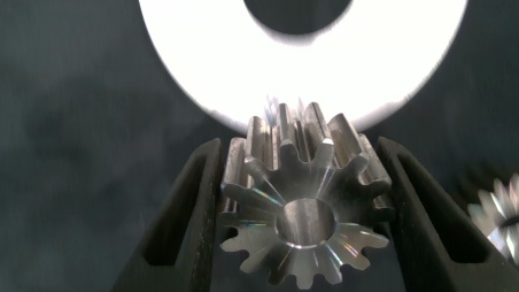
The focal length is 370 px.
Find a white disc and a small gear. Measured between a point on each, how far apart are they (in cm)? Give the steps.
White disc: pixel (212, 70), depth ≈ 17.1 cm
Small gear: pixel (516, 216), depth ≈ 17.4 cm
Difference across the image ≈ 15.7 cm
Depth difference = 17.4 − 17.1 = 0.3 cm
Total distance = √(difference across the image² + depth difference²) = √(15.7² + 0.3²) = 15.7 cm
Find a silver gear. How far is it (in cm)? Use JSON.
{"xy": [304, 209], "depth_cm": 10.4}
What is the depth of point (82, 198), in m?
0.203
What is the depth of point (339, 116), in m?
0.109
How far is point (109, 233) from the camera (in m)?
0.212
